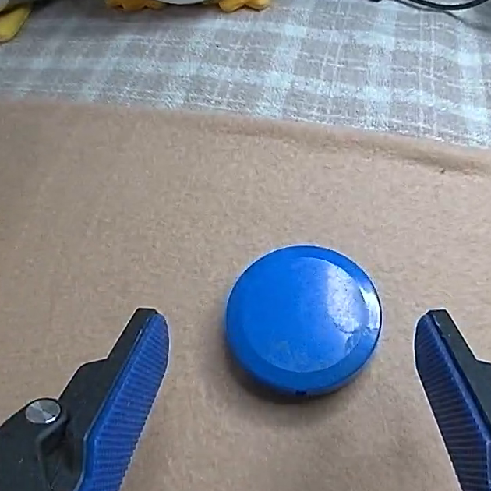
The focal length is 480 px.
### In this image, is the round blue disc at <302, 307> narrower than 80 millimeters?
(A) Yes
(B) No
A

### For this image, determine the depth of the round blue disc at <302, 307>.
(A) 150 millimeters
(B) 720 millimeters
(C) 328 millimeters
A

